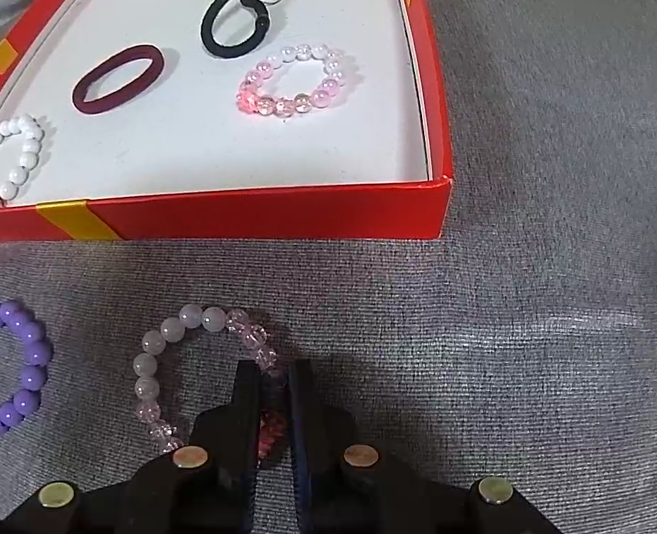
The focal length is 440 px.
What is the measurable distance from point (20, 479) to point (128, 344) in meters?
0.07

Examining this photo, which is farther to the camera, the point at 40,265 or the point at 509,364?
the point at 40,265

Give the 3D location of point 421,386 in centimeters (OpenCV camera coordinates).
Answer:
(2.8, 3.5, 12.2)

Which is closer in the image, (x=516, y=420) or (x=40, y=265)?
(x=516, y=420)

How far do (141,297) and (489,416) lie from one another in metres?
0.12

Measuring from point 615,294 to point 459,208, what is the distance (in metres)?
0.07

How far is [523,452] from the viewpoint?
0.363 ft

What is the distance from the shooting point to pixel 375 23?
19.7 cm

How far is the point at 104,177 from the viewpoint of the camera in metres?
0.17

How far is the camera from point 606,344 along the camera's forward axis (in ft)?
0.40

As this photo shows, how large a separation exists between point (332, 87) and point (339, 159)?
0.115 feet

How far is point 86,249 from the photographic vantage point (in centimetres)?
15.3

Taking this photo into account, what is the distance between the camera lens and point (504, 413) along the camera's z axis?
0.12 m

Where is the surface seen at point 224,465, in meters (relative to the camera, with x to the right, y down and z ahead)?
(-0.018, 0.037, 0.072)

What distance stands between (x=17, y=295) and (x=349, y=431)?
0.15 metres

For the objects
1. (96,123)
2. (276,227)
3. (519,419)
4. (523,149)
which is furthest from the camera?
(96,123)

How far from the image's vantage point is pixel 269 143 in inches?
6.45

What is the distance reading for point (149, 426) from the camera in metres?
0.12

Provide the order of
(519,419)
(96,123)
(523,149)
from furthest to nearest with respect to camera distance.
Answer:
(96,123)
(523,149)
(519,419)

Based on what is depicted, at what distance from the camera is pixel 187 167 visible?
0.16m

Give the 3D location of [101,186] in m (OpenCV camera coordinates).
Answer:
(-0.096, -0.034, 0.164)

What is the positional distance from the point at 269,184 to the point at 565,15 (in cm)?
23.0

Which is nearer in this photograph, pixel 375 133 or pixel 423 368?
pixel 423 368
